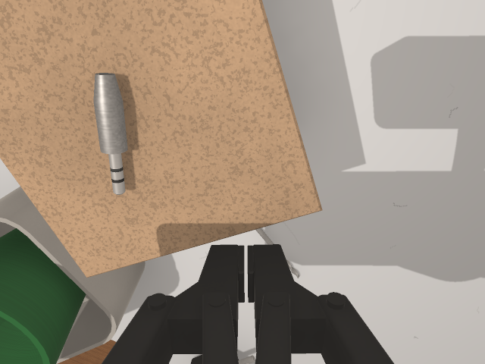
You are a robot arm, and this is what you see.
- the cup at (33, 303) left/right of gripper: Left.
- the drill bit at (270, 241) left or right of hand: Right.
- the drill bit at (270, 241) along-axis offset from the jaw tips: 8.3 centimetres.
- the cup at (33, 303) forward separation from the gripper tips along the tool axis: 1.6 centimetres.
